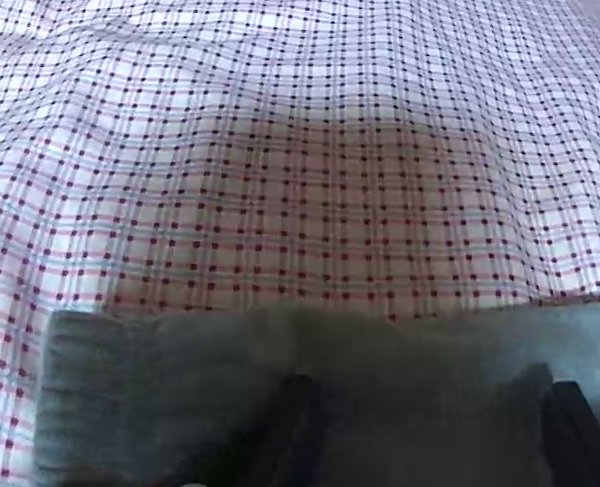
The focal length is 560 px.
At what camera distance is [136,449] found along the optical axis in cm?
11.9

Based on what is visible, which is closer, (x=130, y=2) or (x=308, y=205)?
(x=308, y=205)

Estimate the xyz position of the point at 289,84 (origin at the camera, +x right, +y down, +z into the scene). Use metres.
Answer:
(-0.006, -0.064, 0.219)

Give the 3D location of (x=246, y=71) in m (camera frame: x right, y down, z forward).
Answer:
(-0.024, -0.070, 0.221)

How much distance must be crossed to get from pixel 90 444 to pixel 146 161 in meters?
0.098

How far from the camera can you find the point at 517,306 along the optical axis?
0.162 meters

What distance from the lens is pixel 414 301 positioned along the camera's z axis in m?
0.161

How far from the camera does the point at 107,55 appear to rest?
0.218m

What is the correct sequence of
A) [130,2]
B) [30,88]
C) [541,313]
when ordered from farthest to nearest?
[130,2] → [30,88] → [541,313]

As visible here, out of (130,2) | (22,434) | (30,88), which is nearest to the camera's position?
(22,434)

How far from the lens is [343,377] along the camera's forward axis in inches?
5.26

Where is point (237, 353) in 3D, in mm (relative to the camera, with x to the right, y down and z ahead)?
(-16, 26, 134)

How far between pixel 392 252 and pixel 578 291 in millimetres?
65

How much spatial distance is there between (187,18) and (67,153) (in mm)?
96

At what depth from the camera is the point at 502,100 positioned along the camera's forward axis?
0.231 m

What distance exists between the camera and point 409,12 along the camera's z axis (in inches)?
10.60

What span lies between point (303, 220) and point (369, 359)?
0.056 meters

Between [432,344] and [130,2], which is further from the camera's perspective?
[130,2]

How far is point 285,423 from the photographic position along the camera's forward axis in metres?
0.101

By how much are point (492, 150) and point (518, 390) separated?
10.7 centimetres

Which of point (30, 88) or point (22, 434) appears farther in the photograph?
point (30, 88)

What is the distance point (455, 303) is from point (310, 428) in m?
0.075

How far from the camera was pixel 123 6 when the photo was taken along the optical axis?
24.3 centimetres
